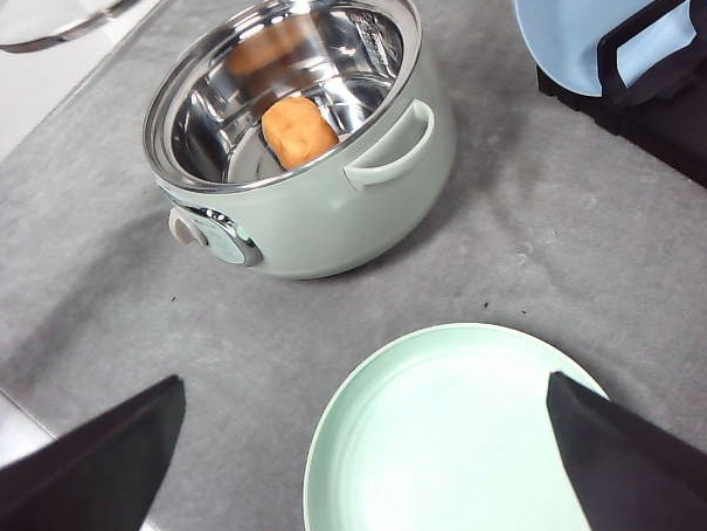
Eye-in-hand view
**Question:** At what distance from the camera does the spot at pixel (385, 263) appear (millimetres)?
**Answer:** About 449 mm

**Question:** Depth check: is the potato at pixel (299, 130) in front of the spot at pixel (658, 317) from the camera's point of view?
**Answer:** No

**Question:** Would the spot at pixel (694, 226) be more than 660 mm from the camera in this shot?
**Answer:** No

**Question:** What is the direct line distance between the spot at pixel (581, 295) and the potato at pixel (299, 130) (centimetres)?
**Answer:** About 25.1 cm

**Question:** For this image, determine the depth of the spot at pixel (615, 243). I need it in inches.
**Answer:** About 15.1 in

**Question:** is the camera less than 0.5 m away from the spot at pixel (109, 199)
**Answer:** No

